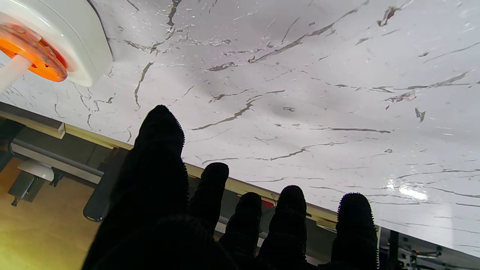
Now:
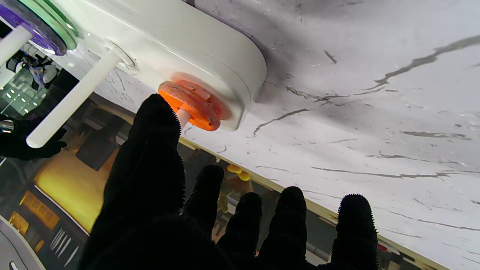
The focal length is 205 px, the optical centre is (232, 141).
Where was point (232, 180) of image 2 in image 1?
hidden
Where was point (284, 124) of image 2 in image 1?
[148, 84]
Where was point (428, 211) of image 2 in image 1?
[268, 148]
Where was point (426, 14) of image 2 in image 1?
out of view
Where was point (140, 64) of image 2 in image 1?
out of view
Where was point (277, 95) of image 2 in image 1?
[125, 51]
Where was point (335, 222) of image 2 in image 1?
hidden
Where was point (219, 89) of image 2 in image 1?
[47, 30]
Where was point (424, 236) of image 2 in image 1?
[284, 176]
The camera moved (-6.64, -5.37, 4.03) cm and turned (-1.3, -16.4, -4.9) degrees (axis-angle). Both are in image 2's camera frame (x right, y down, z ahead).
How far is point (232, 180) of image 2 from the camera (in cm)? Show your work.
Same point in image 1: hidden, so can't triangulate
Estimated depth ≈ 71.5 cm
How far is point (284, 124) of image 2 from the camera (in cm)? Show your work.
Same point in image 1: (148, 84)
Lens distortion: small
Without the rotation = (148, 84) rotated by (1.3, 16.4, 4.9) degrees = (215, 79)
Shift in x = 215 − 284 = -69 px
Pixels from centre = 215 − 232 = -17 px
Depth = (focal length × move right − pixels from centre × move ahead) / shift = (205 × (-6.64) − (-17) × 4.03) / (-69) = (-1361.2 − (-68.51)) / (-69) = -1292.69 / (-69) = 18.7 cm
